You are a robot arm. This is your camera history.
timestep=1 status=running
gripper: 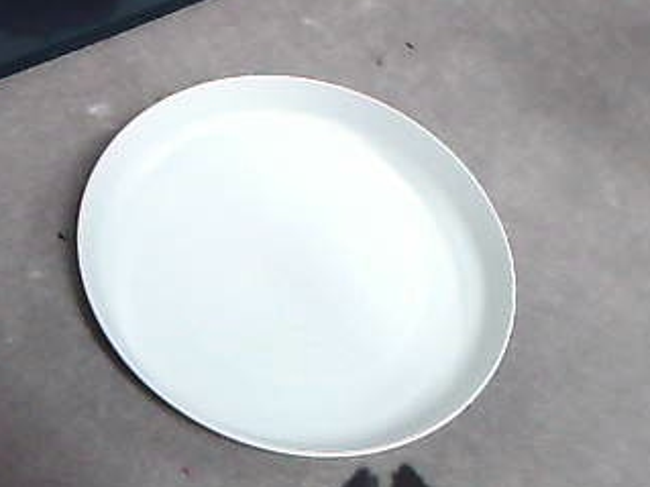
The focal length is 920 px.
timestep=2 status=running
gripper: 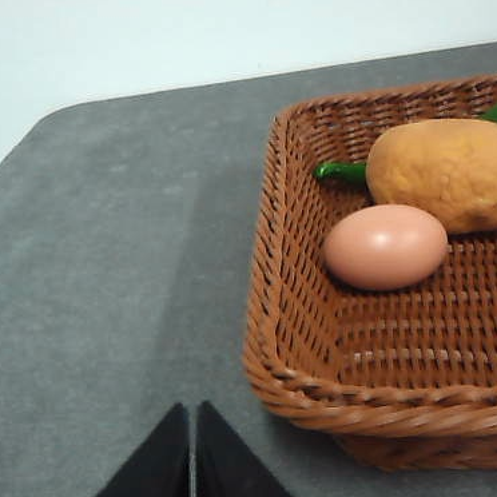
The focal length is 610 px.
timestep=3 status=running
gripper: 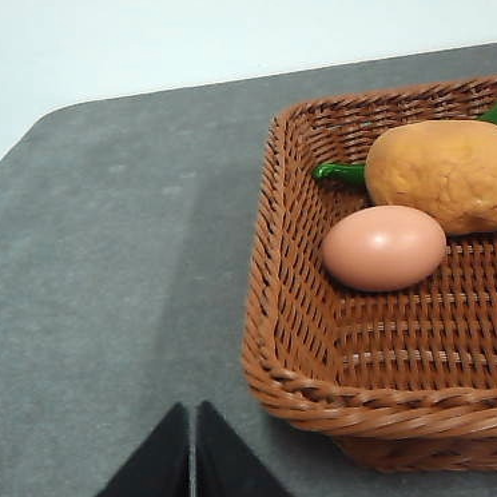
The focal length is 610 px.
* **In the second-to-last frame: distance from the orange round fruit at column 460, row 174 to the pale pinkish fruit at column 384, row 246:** 0.059 meters
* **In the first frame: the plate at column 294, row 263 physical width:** 0.189 meters
